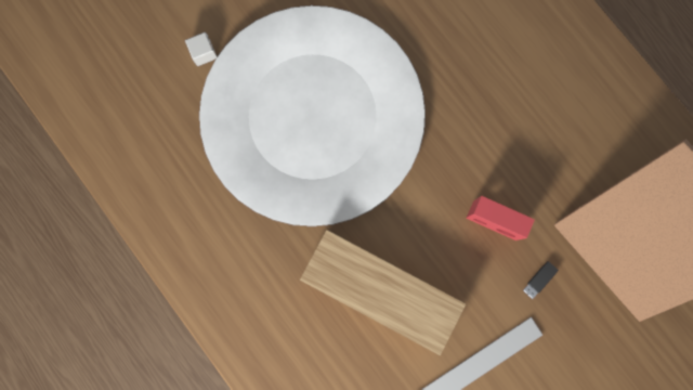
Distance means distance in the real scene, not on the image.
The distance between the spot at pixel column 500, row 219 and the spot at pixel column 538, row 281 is 9.2 cm.
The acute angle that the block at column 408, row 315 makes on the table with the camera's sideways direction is 28°.
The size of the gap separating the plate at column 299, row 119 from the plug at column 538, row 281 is 18.5 cm.
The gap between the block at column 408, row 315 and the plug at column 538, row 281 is 7.4 cm.
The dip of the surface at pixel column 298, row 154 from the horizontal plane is 0°.
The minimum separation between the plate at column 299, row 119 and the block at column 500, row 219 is 8.3 cm.
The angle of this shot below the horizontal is 83°.
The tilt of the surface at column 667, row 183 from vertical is 38°.
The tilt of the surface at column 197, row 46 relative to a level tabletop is 0°.
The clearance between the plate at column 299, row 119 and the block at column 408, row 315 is 0.8 cm.
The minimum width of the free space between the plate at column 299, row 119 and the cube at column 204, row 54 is 0.5 cm.
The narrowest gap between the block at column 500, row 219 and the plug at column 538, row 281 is 4.1 cm.
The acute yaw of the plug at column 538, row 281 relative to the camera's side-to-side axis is 47°.
